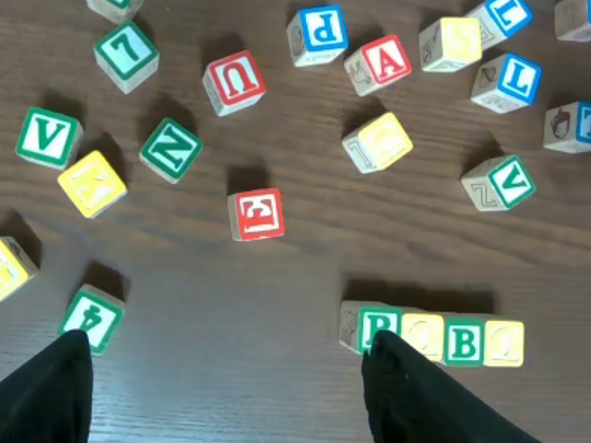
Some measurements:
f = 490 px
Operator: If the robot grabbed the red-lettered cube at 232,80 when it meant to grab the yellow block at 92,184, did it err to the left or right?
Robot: Right
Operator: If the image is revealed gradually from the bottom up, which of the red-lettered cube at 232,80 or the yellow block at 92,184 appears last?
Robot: The red-lettered cube
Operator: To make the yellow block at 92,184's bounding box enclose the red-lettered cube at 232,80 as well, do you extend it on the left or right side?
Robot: Right
